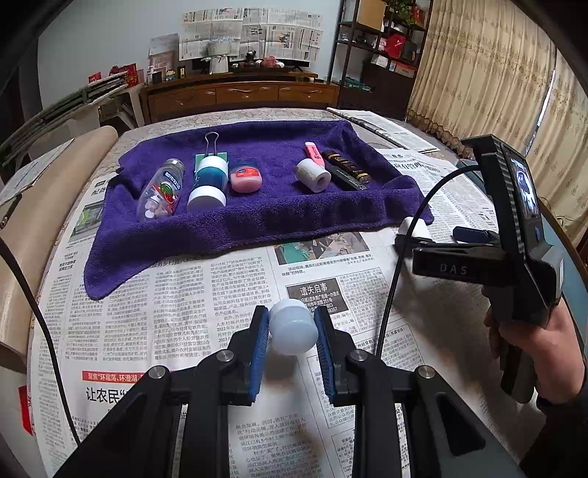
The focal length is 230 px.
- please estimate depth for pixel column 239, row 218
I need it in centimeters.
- That's 17.2cm.
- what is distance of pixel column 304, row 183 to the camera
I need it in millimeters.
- I'd say 241mm.
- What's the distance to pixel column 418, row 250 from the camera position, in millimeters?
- Looks like 158mm.
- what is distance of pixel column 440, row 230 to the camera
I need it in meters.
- Pixel column 440, row 230 sits about 0.241m away.
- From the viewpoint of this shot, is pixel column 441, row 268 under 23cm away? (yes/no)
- yes
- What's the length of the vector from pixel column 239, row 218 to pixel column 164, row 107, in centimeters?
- Best guess: 202.7cm.
